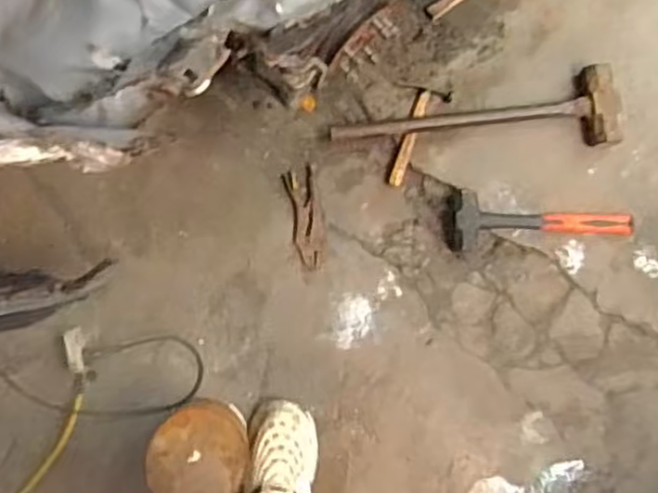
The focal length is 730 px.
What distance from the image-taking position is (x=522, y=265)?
1.494m

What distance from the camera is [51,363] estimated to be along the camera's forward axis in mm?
1349

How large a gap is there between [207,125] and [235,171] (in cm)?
10.7

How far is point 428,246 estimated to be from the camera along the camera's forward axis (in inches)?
58.32

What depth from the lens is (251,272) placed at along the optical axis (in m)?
1.432

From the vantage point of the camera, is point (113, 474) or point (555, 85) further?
point (555, 85)

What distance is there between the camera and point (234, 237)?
56.23 inches

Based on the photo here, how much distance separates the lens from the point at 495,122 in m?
1.512

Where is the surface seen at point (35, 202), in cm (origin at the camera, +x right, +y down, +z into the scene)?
(-55.9, -8.7, 138.0)

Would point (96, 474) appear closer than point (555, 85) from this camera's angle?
Yes

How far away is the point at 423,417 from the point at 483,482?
166 millimetres

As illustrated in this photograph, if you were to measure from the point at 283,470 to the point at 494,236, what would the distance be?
0.606 m

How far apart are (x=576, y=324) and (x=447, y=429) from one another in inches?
13.13

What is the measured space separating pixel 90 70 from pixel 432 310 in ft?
3.025

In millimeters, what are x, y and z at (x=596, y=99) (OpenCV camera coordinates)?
(542, -301, 1461)

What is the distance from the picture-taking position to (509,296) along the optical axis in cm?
149.5

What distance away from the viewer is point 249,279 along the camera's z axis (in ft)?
4.691

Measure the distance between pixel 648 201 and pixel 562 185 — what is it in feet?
0.567

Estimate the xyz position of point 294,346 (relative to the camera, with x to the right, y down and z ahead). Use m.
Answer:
(-0.067, 0.186, 1.429)

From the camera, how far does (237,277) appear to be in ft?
4.679
